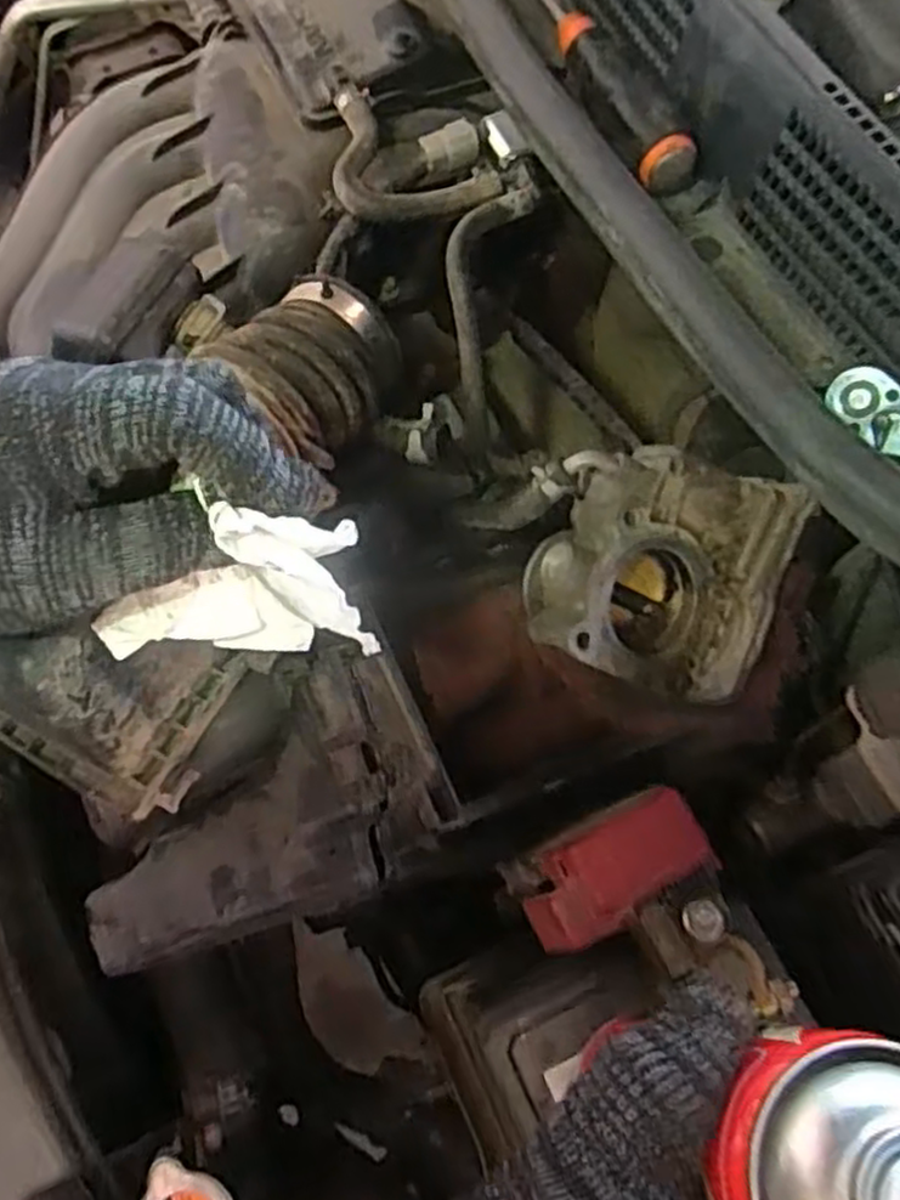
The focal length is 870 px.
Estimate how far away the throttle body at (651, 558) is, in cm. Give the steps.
Endpoints: (527, 559), (764, 645)
Actual span ≈ 12.8 cm
Span in pixels = √((764 - 527)² + (645 - 559)²) = 252 px
Distance from the camera = focal length × actual span / span in pixels = 870 × 12.8 / 252 = 44.2 cm
